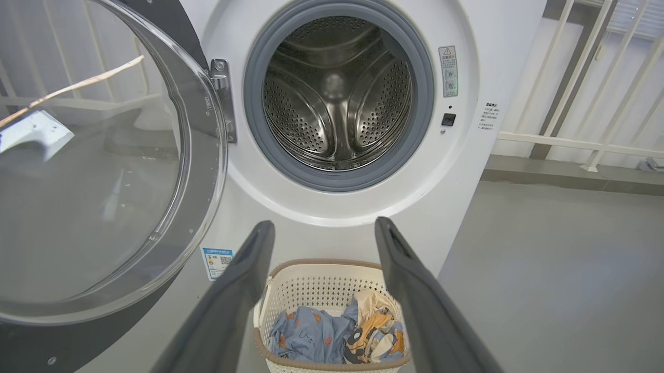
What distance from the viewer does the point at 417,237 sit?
1.806 feet

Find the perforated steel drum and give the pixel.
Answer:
[336,94]

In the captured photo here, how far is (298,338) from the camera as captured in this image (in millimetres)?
463

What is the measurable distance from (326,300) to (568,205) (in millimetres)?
1193

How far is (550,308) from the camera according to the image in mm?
637

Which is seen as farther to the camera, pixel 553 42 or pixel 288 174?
pixel 553 42

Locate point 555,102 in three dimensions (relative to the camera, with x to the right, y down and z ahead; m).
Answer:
(1.120, -0.400, 1.241)

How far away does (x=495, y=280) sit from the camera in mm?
713

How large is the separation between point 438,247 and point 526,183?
104.2 centimetres

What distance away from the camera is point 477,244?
0.844 meters

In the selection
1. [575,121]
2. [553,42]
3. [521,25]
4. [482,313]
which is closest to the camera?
[521,25]

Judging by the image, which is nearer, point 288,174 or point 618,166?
point 288,174

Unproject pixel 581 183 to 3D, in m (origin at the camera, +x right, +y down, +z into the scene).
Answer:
(1.275, 0.005, 1.259)

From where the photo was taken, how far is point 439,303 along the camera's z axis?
0.070 m

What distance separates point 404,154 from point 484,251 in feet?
1.848

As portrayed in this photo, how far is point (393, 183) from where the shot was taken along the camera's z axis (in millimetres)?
504

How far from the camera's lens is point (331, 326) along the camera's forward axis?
505 mm

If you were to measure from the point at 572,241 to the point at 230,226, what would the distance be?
3.732 feet
